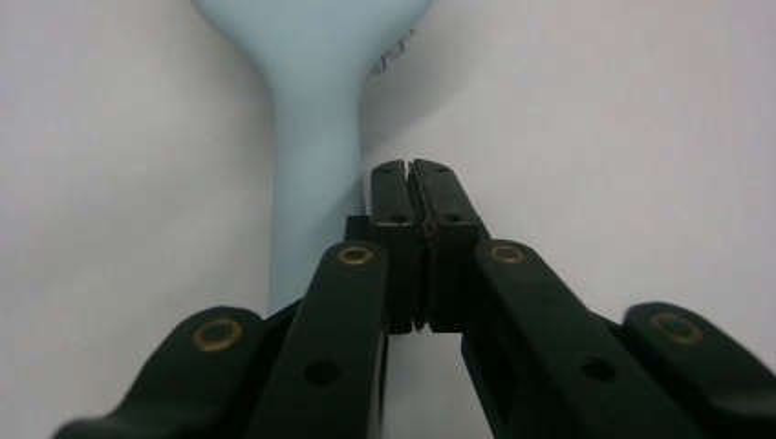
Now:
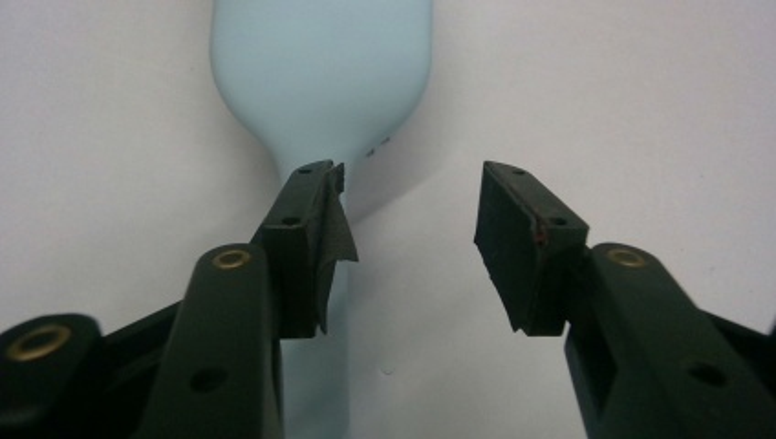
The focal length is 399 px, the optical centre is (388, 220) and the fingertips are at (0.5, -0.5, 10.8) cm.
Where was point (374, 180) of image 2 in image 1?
[382, 104]
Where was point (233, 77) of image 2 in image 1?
out of view
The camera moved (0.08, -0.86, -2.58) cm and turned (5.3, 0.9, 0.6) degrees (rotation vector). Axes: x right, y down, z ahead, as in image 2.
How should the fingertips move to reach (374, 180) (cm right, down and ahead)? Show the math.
In image 1: (382, 104)
Lens distortion: small
With the camera's turn undone = (382, 104) rotated by (-5.3, -0.9, -0.6) degrees = (375, 143)
Shift in y = 143 - 180 = -37 px
Pixels from centre = 143 - 220 = -77 px
Depth = (focal length * move down - pixels from centre * move ahead) / shift = (399 * (-0.86) - (-77) * (-2.58)) / (-37) = (-343.14 - 198.66) / (-37) = -541.8 / (-37) = 14.6 cm
Right of the camera = (x - centre x) * depth / focal length = (374 - 388) * 14.6 / 399 = -0.5 cm
Down from the camera = (y - centre y) * depth / focal length = (180 - 220) * 14.6 / 399 = -1.5 cm
Offset = (right, down, depth) - fingertips = (-0.5, -1.5, 14.6) - (0.5, -0.5, 10.8) = (-1.0, -1.0, 3.8) cm
Between the fingers? no
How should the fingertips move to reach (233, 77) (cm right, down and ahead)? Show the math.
In image 1: out of view, so can't triangulate
Estimated depth: about 11.1 cm
Right of the camera = (x - centre x) * depth / focal length = (233 - 388) * 11.1 / 399 = -4.3 cm
Down from the camera = (y - centre y) * depth / focal length = (77 - 220) * 11.1 / 399 = -4.0 cm
Offset = (right, down, depth) - fingertips = (-4.3, -4.0, 11.1) - (0.5, -0.5, 10.8) = (-4.8, -3.5, 0.3) cm
Between the fingers? no
